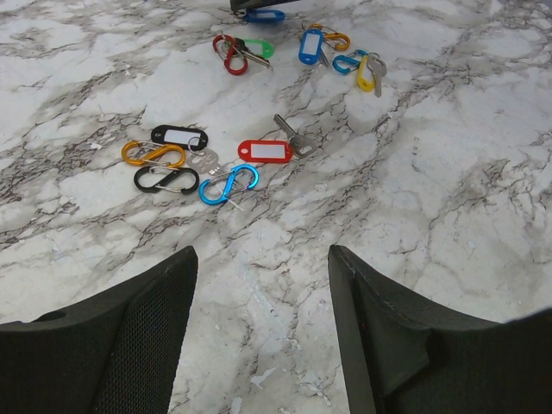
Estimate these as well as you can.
Starting at the middle of the photo, does the path to the black carabiner at (175, 172) head away from or towards the left border?
towards

Would the horizontal pixel coordinate of the centre be smaller than that of the black carabiner at (175, 172)?
no

